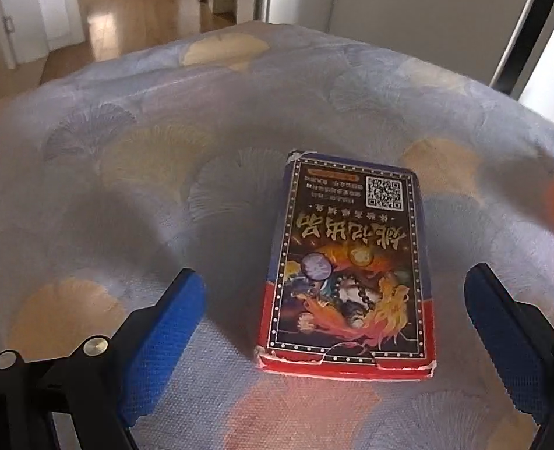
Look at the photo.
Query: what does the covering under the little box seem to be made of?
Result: woven fabric
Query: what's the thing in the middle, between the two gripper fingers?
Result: a small printed card box
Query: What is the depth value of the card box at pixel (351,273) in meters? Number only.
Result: 0.117
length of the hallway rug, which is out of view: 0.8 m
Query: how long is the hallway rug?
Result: 0.8 m
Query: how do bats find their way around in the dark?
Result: most of them use echolocation, making high sounds and listening for the echoes.
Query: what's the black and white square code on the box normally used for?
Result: it's scanned with a phone to open a link or get information.
